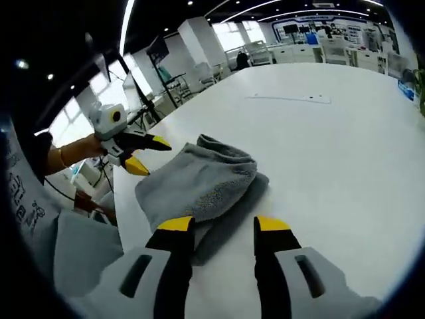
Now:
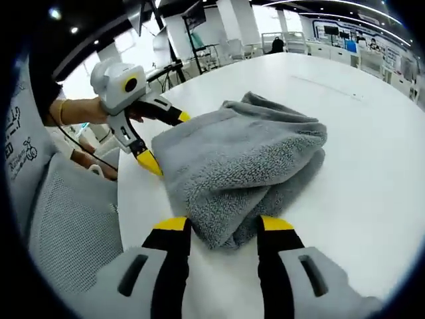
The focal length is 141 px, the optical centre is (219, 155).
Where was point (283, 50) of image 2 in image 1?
[248, 63]
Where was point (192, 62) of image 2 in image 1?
[165, 96]
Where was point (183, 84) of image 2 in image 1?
[157, 125]
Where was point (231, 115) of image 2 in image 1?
[188, 161]
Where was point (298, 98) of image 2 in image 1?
[252, 122]
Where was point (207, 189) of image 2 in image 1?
hidden
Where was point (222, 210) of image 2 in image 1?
hidden
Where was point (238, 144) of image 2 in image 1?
[188, 190]
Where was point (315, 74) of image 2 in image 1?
[272, 87]
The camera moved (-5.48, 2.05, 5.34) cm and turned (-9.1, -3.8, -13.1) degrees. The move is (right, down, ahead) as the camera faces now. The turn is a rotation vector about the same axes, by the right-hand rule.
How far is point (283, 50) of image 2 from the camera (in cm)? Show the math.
In image 1: (248, 63)
Lens distortion: too large to triangulate
Estimated depth ≈ 187.3 cm
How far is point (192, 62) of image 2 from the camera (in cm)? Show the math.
In image 1: (165, 96)
Lens distortion: too large to triangulate
Estimated depth ≈ 184.1 cm
